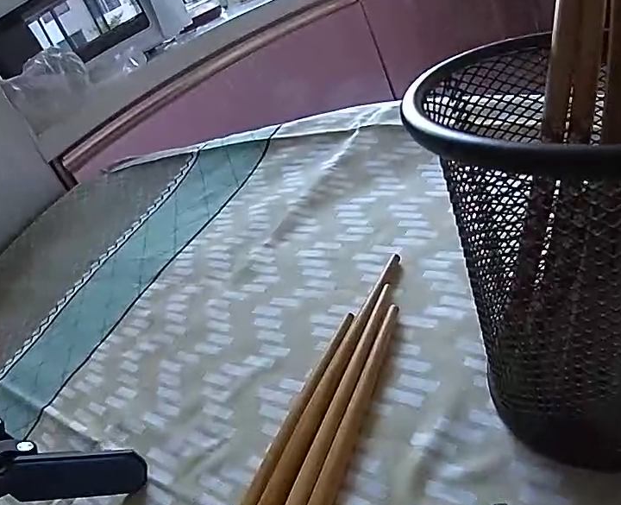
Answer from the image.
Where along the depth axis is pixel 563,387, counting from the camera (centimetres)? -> The camera is separated from pixel 563,387 by 11.6 centimetres.
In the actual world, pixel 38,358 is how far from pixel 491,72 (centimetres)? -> In the real scene, pixel 38,358 and pixel 491,72 are separated by 30.5 centimetres, point to point.
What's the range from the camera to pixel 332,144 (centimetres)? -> The distance from the camera to pixel 332,144 is 35.6 centimetres.
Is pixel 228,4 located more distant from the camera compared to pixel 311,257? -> Yes.
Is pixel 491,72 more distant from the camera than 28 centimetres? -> No.
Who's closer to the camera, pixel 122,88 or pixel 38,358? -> Of pixel 38,358 and pixel 122,88, the one nearer the lens is pixel 38,358.
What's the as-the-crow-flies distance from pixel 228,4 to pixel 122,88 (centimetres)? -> Between pixel 228,4 and pixel 122,88, the distance is 84.0 centimetres.
